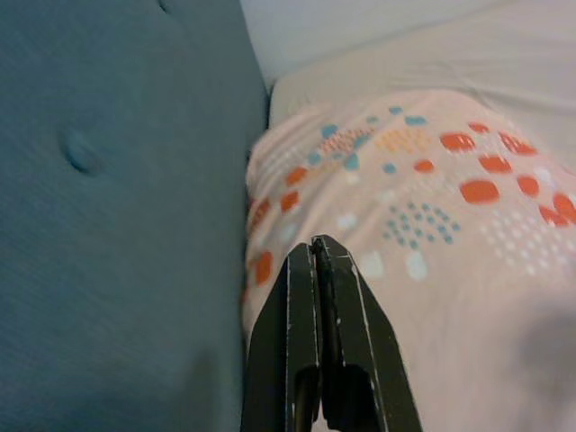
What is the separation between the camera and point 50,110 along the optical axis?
0.565 feet

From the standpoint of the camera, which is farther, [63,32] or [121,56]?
[121,56]

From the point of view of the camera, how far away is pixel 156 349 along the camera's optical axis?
22.2 centimetres

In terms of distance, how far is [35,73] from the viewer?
167 mm

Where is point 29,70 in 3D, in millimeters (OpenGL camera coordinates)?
(-117, 64, -164)

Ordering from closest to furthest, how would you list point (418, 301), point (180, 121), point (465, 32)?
1. point (418, 301)
2. point (180, 121)
3. point (465, 32)

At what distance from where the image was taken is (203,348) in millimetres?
279

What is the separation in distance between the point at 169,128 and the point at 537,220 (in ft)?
1.01

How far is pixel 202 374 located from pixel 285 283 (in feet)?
0.72

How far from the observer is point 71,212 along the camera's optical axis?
17.4 cm

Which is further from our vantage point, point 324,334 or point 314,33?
point 314,33

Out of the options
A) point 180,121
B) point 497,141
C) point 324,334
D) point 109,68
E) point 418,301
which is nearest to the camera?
point 324,334

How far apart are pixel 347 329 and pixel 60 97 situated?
18.4 centimetres

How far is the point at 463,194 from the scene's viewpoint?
32.5 centimetres

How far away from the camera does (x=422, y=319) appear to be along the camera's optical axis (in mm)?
263

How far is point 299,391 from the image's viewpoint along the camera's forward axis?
0.209 feet

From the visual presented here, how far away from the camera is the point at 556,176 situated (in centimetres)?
35.2

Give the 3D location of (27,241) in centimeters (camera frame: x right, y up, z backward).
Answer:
(-10.7, -1.2, -14.9)

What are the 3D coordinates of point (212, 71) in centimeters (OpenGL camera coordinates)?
(-9.2, 17.0, -43.7)

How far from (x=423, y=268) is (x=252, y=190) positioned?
0.857 ft

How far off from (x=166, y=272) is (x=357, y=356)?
8.18 inches

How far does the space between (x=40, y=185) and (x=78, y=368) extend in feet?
0.27

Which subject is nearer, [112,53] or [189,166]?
[112,53]
